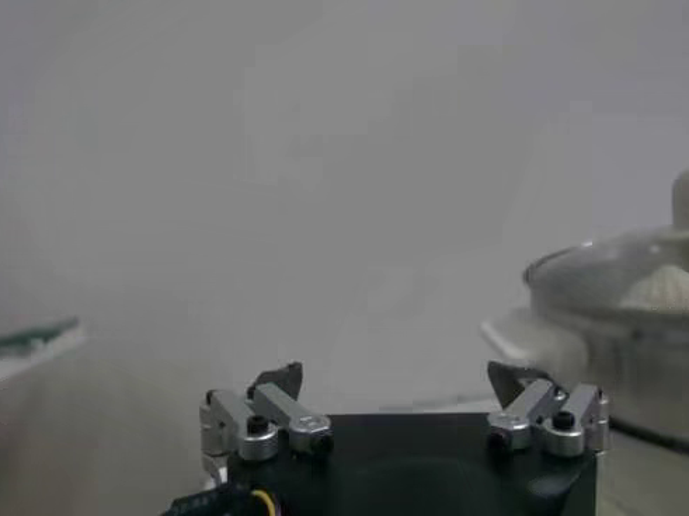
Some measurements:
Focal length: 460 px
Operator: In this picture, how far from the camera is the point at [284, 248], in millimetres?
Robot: Roughly 632 mm.
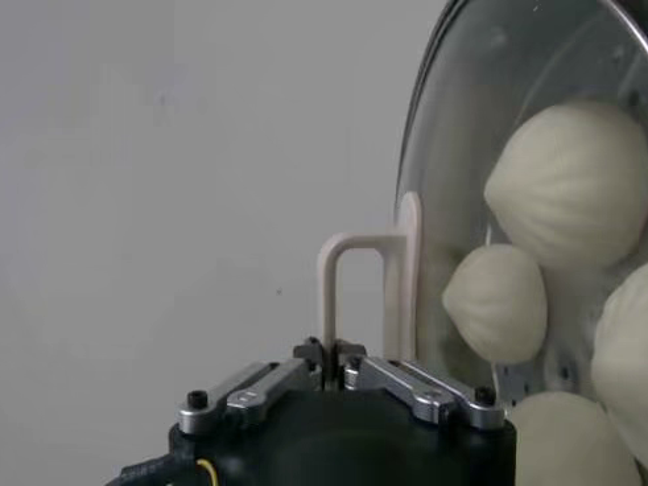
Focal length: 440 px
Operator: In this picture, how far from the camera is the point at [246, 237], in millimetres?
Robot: Roughly 515 mm.
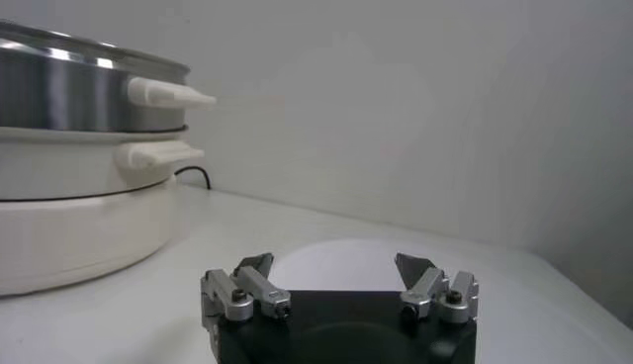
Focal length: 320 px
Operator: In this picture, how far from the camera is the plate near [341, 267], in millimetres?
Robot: Roughly 403 mm.
